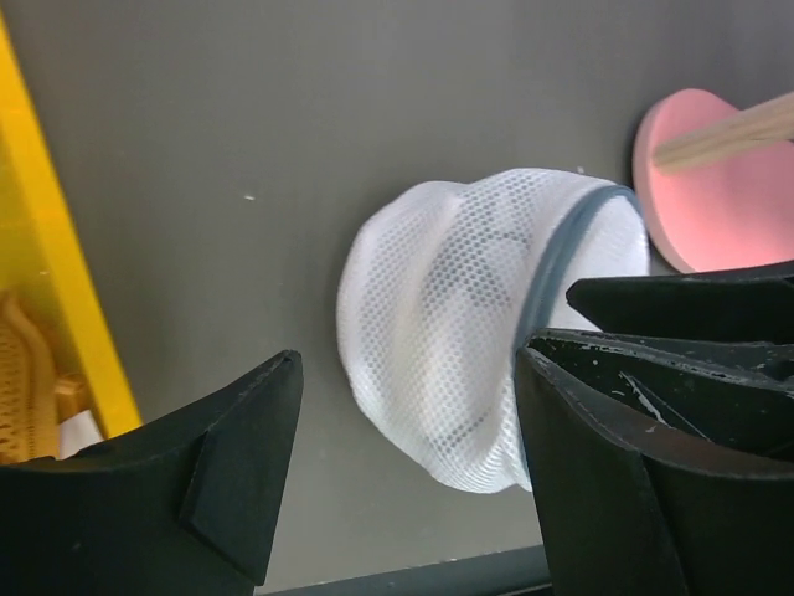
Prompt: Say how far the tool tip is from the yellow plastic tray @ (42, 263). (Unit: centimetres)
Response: 15.0 centimetres

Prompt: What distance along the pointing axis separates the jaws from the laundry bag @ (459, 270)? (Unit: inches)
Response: 3.3 inches

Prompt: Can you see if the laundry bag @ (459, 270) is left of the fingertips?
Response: no

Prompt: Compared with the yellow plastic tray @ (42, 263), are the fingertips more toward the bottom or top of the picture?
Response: bottom

